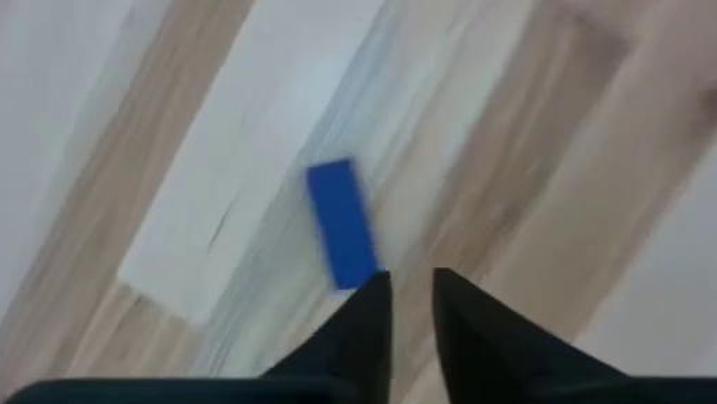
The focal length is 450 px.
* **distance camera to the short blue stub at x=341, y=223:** 17.7 cm
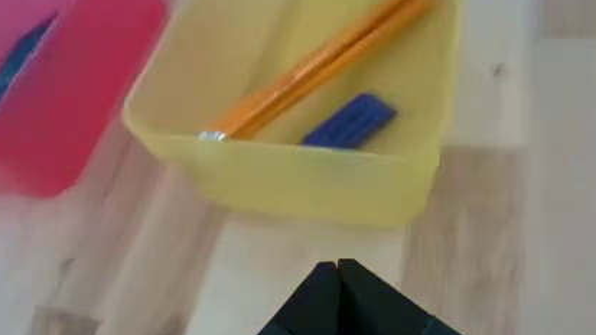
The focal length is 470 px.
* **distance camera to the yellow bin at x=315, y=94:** 26.6 cm
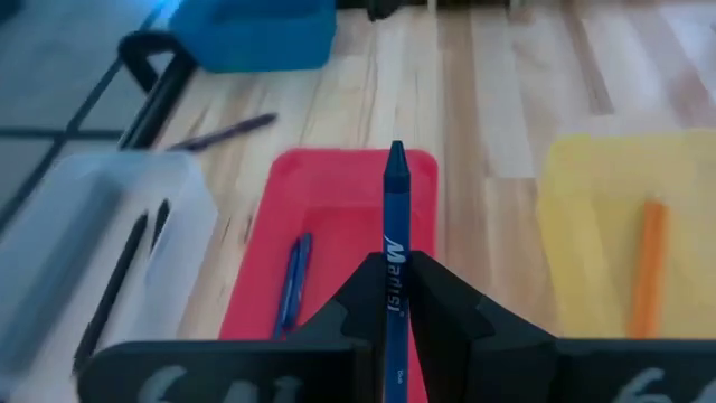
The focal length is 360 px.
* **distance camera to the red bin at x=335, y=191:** 31.9 cm
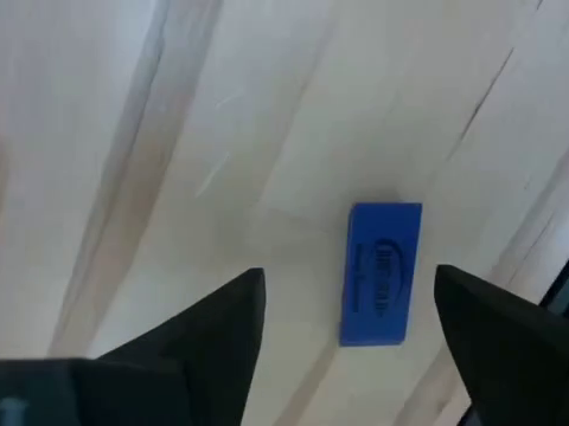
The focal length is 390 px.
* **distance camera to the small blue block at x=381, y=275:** 11.4 cm
